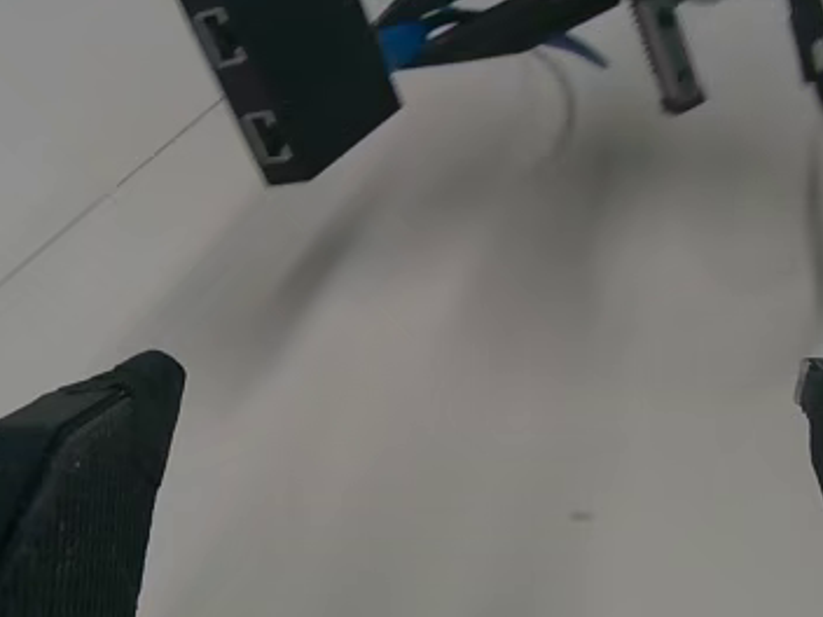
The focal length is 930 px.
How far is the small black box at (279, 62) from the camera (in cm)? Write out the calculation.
Physical span: about 5.0 cm
Edge pixels: (223, 89), (368, 22)
Apparent span = sqrt((368 - 223)^2 + (89 - 22)^2) = 160 px
Depth = focal length * physical span / apparent span = 930 * 5.0 / 160 = 29.1 cm
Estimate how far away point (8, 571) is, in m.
0.06
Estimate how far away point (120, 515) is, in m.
0.08
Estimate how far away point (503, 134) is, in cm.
44.0
